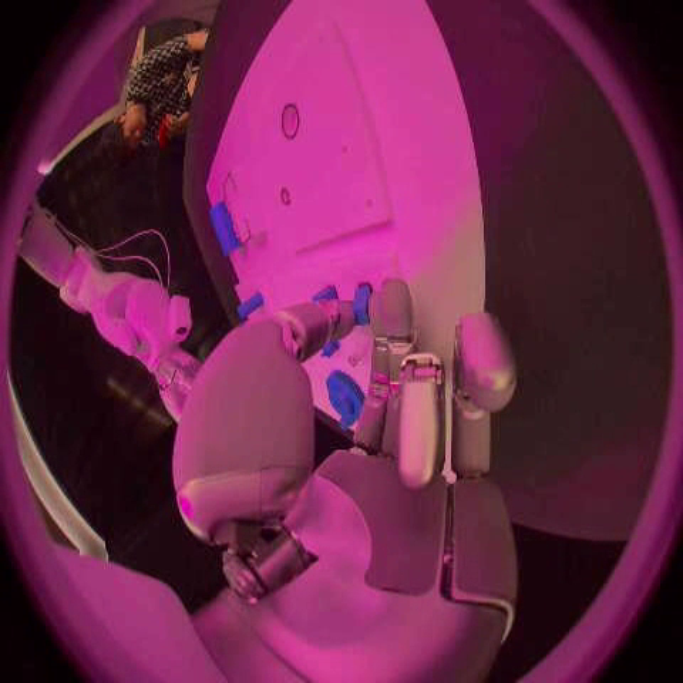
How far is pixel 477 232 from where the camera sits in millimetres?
79

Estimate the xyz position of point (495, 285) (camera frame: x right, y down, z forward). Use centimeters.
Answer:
(8.4, -2.5, 8.4)

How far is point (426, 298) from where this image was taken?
0.381ft

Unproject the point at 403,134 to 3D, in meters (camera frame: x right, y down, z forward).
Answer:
(0.033, -0.090, 0.078)

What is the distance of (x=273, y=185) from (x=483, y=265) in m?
0.174

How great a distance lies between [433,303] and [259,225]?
0.185 meters

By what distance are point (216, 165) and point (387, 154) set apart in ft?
0.921

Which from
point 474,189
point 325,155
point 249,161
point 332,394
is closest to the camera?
point 474,189

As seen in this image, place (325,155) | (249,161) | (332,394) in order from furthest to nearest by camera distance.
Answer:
(332,394) > (249,161) > (325,155)

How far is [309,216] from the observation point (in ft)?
0.459

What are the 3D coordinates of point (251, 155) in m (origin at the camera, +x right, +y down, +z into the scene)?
(-0.095, -0.153, 0.150)

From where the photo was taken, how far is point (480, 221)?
0.076 metres

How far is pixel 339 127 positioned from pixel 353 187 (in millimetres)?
33

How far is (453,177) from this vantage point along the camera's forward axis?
0.242 feet

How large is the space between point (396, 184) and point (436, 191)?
0.024 m

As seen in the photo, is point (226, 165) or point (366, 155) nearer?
point (366, 155)

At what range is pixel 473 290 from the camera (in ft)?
0.308

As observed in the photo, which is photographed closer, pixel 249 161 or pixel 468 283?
pixel 468 283

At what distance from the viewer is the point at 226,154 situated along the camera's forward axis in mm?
178

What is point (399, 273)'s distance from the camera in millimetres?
120

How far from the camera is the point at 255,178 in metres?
0.160

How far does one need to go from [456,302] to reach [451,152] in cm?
6.8

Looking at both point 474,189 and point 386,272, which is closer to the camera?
point 474,189
